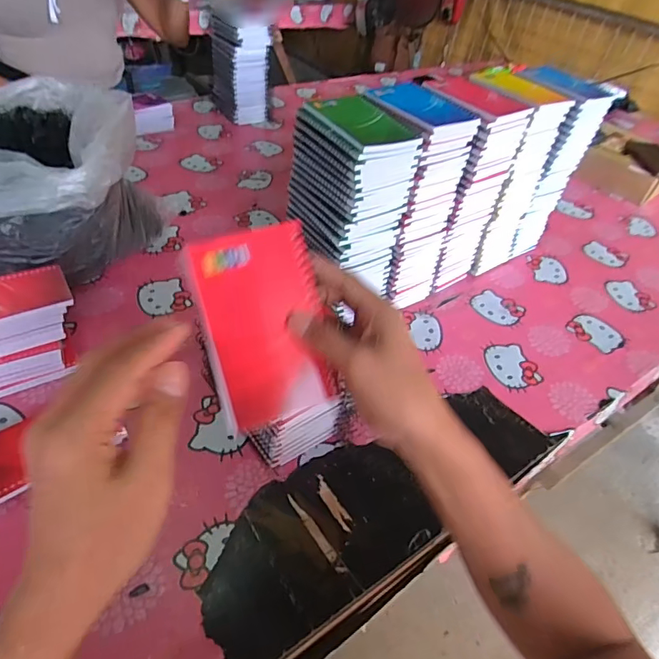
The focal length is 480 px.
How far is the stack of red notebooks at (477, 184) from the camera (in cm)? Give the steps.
Edge pixels: (448, 76), (457, 282)
Real span ≈ 31.3 cm
Span in pixels = √((457 - 448)² + (282 - 76)²) = 206 px
Distance from the camera = focal length × real span / span in pixels = 480 × 31.3 / 206 = 72.9 cm
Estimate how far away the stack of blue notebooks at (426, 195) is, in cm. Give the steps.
Edge pixels: (402, 83), (425, 298)
Real span ≈ 31.0 cm
Span in pixels = √((425 - 402)² + (298 - 83)²) = 216 px
Distance from the camera = focal length × real span / span in pixels = 480 × 31.0 / 216 = 68.9 cm
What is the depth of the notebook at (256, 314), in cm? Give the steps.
Edge pixels: (238, 231), (286, 417)
Real span ≈ 13.5 cm
Span in pixels = √((286 - 238)² + (417 - 231)²) = 192 px
Distance from the camera = focal length × real span / span in pixels = 480 × 13.5 / 192 = 33.8 cm
